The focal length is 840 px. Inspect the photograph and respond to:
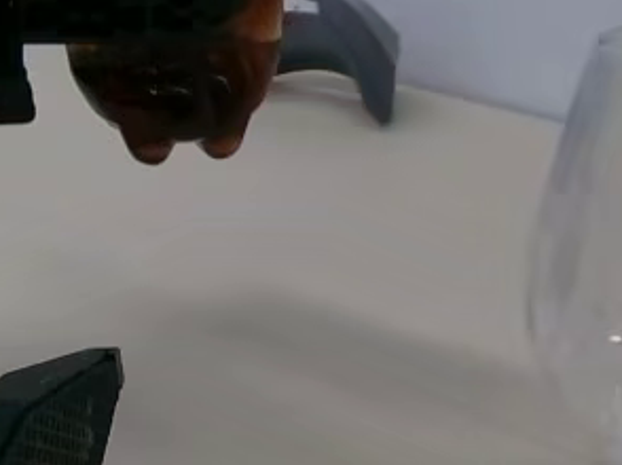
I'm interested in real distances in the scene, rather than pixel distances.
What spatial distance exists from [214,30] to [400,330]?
183 mm

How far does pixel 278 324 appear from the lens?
0.396m

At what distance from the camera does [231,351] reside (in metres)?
0.375

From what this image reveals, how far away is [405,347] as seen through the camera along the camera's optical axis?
383mm

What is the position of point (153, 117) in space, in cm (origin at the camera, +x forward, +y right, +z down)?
(28.1, -5.2, -3.8)

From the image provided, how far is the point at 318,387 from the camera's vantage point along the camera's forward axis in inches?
13.87

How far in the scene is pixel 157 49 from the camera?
10.49 inches

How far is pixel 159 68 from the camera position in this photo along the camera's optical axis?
27.3 centimetres

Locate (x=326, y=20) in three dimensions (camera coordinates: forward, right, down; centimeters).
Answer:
(61.8, 1.2, -15.3)

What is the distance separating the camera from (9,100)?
9.72 inches

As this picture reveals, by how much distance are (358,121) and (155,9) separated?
15.78 inches

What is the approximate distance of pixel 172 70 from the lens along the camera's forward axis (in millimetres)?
273

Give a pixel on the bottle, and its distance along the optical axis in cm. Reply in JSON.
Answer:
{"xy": [178, 85], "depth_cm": 27.6}
